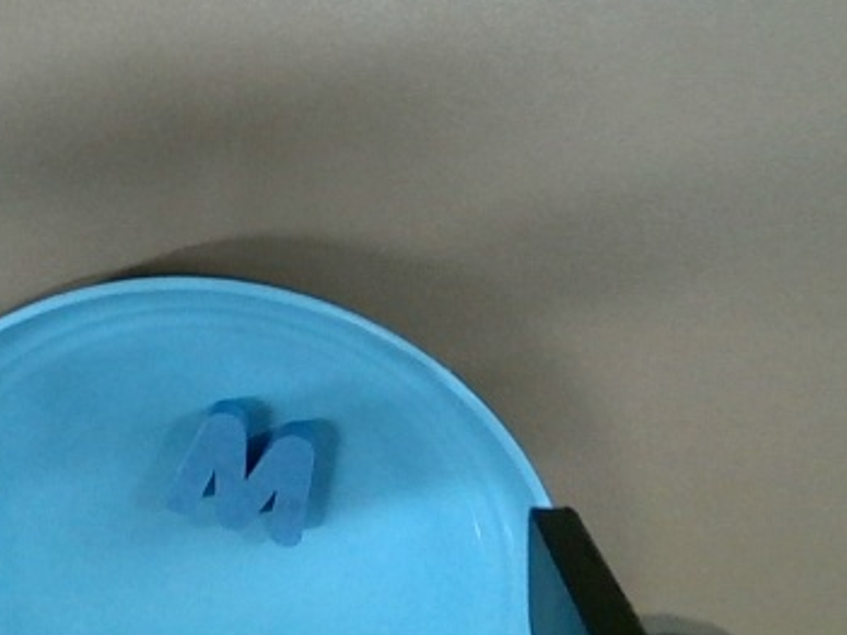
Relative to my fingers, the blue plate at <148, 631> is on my left.
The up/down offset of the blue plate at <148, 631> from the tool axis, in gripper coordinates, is 79 millimetres down.
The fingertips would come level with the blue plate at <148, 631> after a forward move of 93 millimetres.
